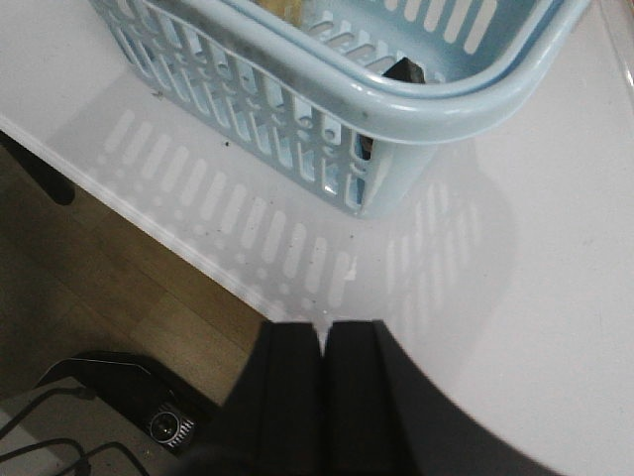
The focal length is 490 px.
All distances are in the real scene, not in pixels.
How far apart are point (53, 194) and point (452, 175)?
1.074 meters

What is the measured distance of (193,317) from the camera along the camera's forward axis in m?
1.142

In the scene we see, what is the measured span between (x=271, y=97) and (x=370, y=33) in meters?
0.201

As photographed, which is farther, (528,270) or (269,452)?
(528,270)

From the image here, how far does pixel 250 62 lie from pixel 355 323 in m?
0.138

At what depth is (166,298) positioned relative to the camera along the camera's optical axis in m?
1.156

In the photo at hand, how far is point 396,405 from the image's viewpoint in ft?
0.262

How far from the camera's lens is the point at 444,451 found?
2.71 inches

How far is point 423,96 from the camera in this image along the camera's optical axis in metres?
0.189

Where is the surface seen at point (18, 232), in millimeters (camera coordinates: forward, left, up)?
(1208, 725, -15)

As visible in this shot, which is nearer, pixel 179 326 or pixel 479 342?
pixel 479 342

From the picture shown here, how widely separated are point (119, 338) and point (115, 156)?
2.774ft

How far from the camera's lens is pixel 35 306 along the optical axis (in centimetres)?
114.0

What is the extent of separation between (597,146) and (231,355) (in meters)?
0.904

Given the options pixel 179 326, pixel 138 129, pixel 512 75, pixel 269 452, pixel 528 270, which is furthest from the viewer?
pixel 179 326

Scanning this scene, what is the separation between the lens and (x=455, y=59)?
41.1 cm

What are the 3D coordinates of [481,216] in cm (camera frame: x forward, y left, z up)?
(37.7, -12.9, 0.8)

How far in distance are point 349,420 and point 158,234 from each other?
31.0 cm

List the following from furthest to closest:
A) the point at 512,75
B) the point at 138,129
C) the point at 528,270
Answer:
1. the point at 138,129
2. the point at 528,270
3. the point at 512,75

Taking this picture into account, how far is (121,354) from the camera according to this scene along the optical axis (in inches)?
43.36

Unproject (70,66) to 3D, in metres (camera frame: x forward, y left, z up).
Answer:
(0.419, 0.207, 0.136)

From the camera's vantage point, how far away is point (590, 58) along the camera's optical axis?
0.438 metres

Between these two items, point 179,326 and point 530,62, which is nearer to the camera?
point 530,62
